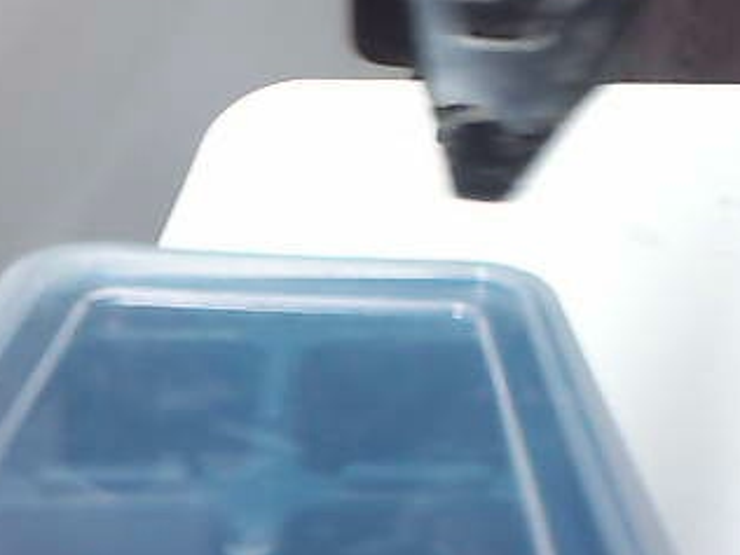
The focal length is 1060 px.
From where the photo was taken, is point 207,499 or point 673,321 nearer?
point 207,499

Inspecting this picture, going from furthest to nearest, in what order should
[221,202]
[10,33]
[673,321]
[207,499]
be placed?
[10,33] > [221,202] > [673,321] > [207,499]

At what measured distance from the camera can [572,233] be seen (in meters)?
0.500

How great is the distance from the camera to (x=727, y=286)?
0.455m

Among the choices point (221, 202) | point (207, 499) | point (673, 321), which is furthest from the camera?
point (221, 202)

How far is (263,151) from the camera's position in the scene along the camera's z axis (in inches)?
23.83

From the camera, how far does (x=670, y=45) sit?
5.477 ft

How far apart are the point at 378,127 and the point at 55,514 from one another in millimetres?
407

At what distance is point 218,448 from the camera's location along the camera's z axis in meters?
0.225

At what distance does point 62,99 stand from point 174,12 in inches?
7.82

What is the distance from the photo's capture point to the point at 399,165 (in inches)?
22.30

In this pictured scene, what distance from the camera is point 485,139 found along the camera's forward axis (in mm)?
198

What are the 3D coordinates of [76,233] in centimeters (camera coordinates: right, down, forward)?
(-27.4, -4.2, 99.2)

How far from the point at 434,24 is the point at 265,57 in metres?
1.119

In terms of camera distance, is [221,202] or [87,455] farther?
[221,202]

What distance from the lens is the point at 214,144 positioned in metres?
0.621

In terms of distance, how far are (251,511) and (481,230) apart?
1.046ft

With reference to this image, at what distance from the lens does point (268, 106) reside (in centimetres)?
63.3

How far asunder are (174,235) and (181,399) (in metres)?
0.354

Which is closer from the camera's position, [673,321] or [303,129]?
[673,321]

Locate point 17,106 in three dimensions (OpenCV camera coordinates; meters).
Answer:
(-0.300, -0.146, 0.901)

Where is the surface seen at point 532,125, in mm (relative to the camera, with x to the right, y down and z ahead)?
(31, -29, 199)

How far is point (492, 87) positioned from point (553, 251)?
0.311 meters
